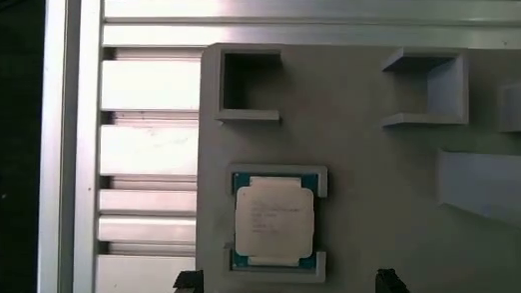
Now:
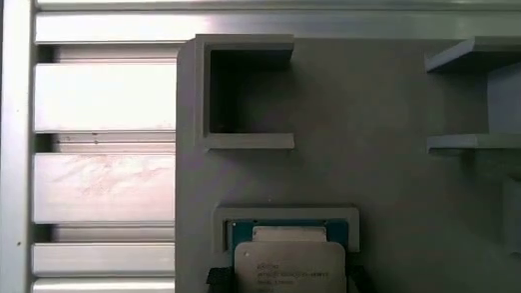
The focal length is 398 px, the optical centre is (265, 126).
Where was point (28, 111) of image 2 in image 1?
[97, 95]
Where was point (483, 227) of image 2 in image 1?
[422, 184]
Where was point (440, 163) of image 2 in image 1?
[391, 137]
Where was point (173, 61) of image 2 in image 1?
[198, 60]
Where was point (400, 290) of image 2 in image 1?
[359, 228]
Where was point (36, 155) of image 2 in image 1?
[102, 126]
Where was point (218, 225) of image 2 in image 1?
[228, 176]
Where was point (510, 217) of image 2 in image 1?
[441, 177]
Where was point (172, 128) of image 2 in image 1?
[197, 108]
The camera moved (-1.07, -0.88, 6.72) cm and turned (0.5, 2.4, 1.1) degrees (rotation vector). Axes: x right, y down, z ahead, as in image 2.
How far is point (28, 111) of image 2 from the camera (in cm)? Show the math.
In image 1: (97, 95)
Lens distortion: small
With the camera's turn undone = (97, 95) rotated by (-0.5, -2.4, -1.1) degrees = (77, 101)
Shift in x = 77 - 28 = 49 px
Pixels from centre = 77 - 265 = -188 px
Depth = (focal length * move right - pixels from centre * move ahead) / shift = (398 * (-1.07) - (-188) * 6.72) / 49 = (-425.86 - (-1263.36)) / 49 = 837.5 / 49 = 17.1 cm
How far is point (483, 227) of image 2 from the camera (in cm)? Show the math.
In image 1: (422, 184)
Lens distortion: small
With the camera's turn undone = (422, 184) rotated by (-0.5, -2.4, -1.1) degrees = (404, 184)
Shift in x = 404 - 483 = -79 px
Pixels from centre = 404 - 265 = 139 px
Depth = (focal length * move right - pixels from centre * move ahead) / shift = (398 * (-1.07) - 139 * 6.72) / (-79) = (-425.86 - 934.08) / (-79) = -1359.94 / (-79) = 17.2 cm
